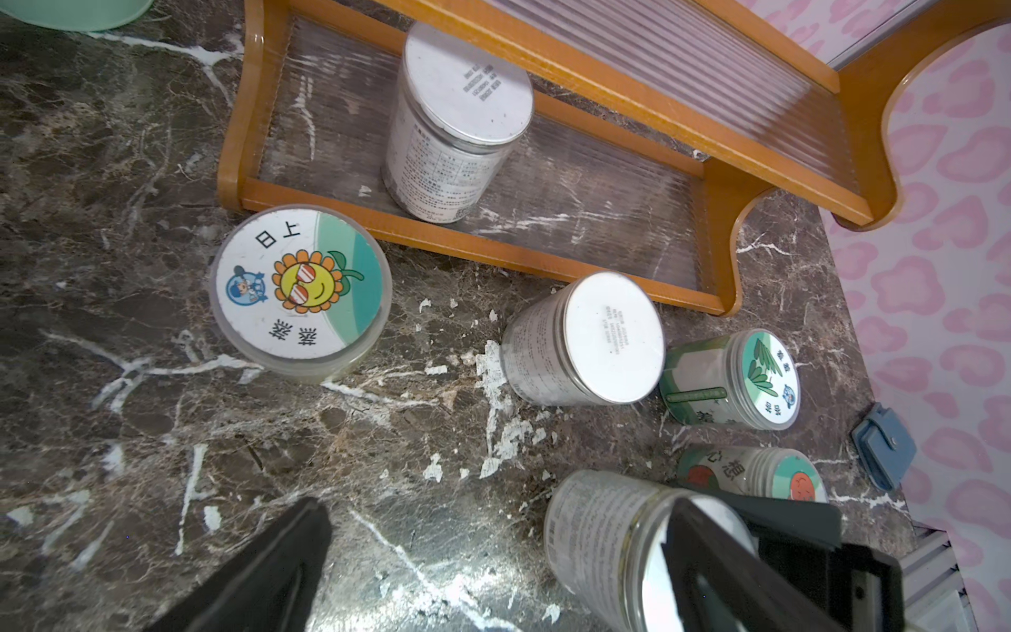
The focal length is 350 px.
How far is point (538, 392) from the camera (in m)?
0.275
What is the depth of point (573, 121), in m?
0.386
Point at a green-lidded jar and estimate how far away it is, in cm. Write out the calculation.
Location: (728, 380)
Opposite edges: (727, 424), (733, 334)
Size in pixels = √((733 − 727)² + (424 − 334)²) = 90 px
Actual size ≈ 7.7 cm
Distance = focal length × actual size ÷ size in pixels = 350 × 7.7 ÷ 90 = 29.9 cm
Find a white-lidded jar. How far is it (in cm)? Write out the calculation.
Location: (461, 117)
Opposite edges: (394, 108), (505, 159)
Size in pixels = √((505 − 394)² + (159 − 108)²) = 122 px
Actual size ≈ 7.3 cm
Distance = focal length × actual size ÷ size in pixels = 350 × 7.3 ÷ 122 = 20.9 cm
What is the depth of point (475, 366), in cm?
29.6
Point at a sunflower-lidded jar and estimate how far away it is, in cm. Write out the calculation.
Location: (300, 270)
Opposite edges: (263, 365), (339, 213)
Size in pixels = √((339 − 263)² + (365 − 213)²) = 170 px
Actual size ≈ 8.2 cm
Distance = focal length × actual size ÷ size in pixels = 350 × 8.2 ÷ 170 = 16.9 cm
